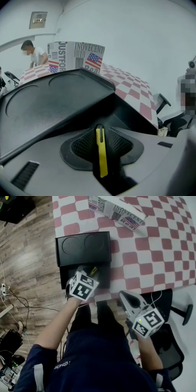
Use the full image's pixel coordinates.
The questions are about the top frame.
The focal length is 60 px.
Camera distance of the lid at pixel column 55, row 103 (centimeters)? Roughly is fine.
8 centimeters
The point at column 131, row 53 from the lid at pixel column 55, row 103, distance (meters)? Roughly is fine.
0.91 meters
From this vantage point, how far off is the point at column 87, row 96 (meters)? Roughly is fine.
0.10 meters
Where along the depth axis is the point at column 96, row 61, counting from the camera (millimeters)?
253 millimeters
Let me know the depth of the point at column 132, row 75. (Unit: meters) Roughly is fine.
0.60 meters
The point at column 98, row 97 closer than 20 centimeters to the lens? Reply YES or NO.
YES
